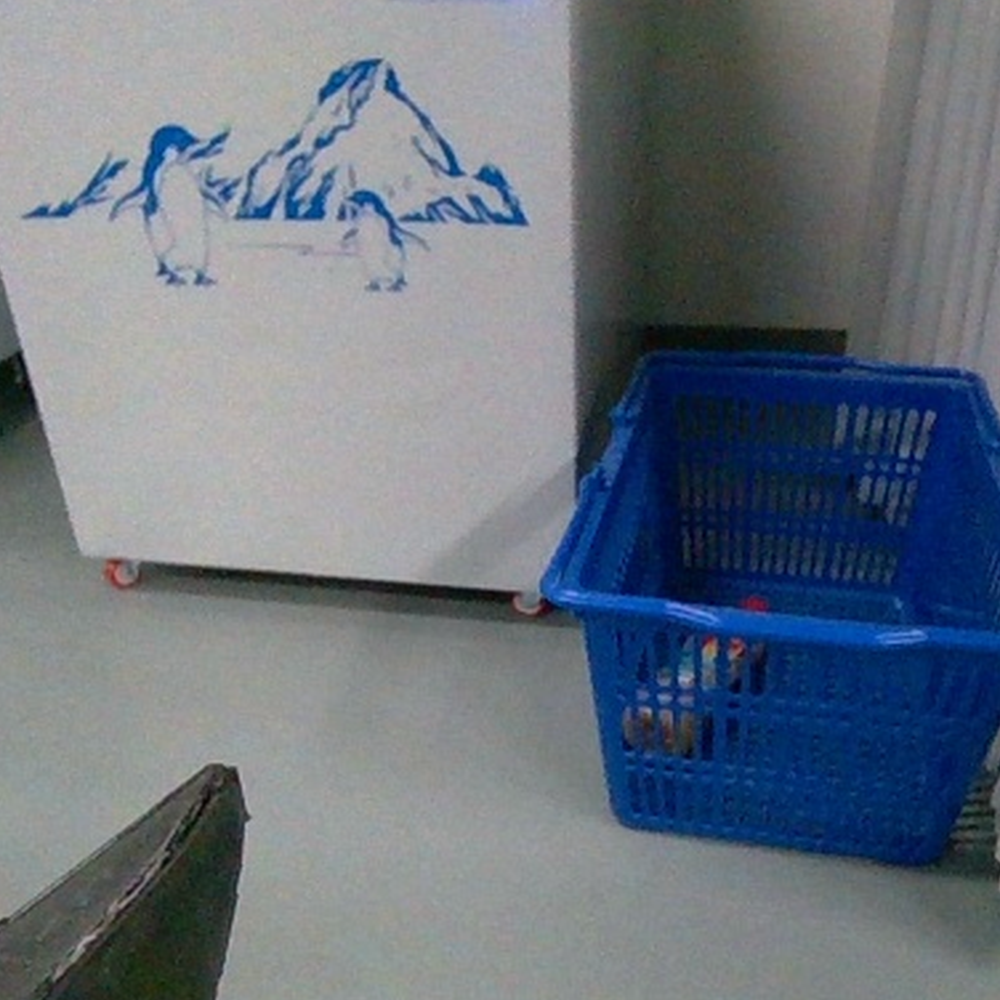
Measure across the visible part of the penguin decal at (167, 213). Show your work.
Physical size ≈ 13.2 cm
Endpoints: (160, 276), (177, 126)
Apparent size = √((177 − 160)² + (276 − 126)²) = 151 px
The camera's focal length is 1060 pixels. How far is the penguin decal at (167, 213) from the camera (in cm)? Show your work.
Distance from the camera = focal length × physical size ÷ apparent size = 1060 × 13.2 ÷ 151 = 92.7 cm
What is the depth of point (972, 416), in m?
0.911
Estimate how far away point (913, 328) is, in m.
1.176
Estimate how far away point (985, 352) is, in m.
0.923
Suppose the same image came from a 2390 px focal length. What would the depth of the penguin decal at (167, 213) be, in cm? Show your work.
Distance from the camera = focal length × physical size ÷ apparent size = 2390 × 13.2 ÷ 151 = 208.9 cm
